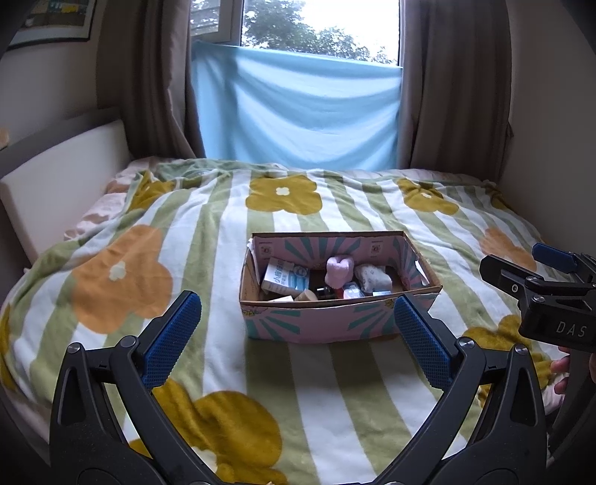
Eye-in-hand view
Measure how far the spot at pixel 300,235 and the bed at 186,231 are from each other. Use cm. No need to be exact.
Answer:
28 cm
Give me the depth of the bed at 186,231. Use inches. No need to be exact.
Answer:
20 in
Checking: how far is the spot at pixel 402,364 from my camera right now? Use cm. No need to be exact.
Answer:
31 cm
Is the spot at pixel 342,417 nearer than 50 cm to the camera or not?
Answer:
Yes
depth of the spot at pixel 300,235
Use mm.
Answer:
441 mm
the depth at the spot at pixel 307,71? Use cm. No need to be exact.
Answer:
94 cm
